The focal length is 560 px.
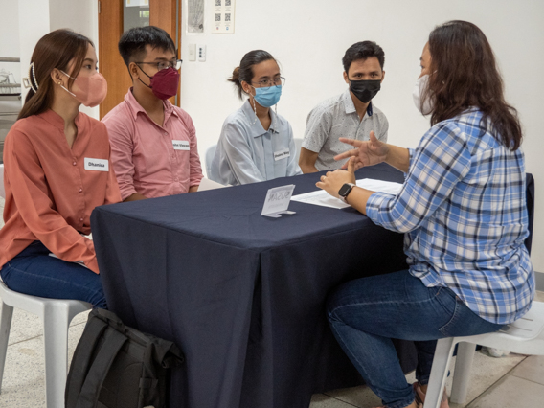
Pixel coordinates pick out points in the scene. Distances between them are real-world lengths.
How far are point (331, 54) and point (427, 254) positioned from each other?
2.84m

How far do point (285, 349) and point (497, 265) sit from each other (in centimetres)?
58

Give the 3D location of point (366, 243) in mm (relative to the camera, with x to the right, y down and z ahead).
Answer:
(271, 115, 1614)

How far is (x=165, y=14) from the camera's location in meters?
4.80

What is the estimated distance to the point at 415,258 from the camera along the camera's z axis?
1542 millimetres

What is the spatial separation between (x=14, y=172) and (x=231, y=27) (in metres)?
3.21

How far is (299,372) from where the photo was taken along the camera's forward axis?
1.60 metres

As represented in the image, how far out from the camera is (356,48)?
8.70 ft

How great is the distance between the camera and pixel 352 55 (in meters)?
2.67

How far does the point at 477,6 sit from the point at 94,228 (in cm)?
280

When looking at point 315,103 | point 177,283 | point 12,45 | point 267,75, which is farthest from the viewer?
point 12,45

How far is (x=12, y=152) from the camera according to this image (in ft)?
5.36

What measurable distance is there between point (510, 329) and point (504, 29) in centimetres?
232

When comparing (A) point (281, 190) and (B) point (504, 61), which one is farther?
(B) point (504, 61)

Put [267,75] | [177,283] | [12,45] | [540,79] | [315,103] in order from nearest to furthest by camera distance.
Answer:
[177,283] < [267,75] < [540,79] < [315,103] < [12,45]

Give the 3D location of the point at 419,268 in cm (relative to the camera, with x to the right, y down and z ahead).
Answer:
(39, 17, 151)

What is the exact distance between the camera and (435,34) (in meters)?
1.52

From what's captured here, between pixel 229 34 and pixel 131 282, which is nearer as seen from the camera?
pixel 131 282

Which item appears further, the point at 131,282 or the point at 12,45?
the point at 12,45

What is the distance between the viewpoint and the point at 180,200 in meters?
1.66

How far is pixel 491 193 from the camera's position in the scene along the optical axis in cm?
139

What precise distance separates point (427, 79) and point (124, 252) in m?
0.96

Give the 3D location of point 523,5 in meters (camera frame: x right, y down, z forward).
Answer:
(1.41, -1.11, 3.19)
